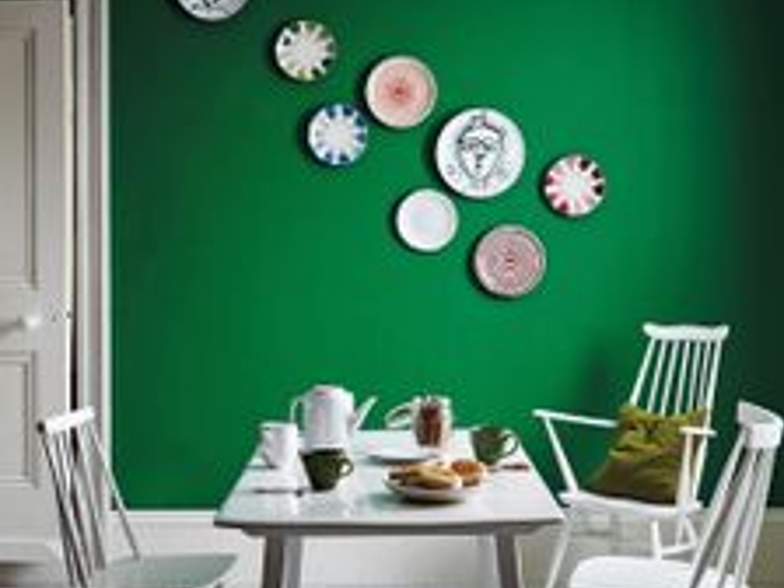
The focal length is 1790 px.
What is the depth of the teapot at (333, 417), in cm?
414.1
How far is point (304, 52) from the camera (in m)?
6.50
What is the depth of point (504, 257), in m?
6.57
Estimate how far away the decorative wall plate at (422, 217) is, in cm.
655.9
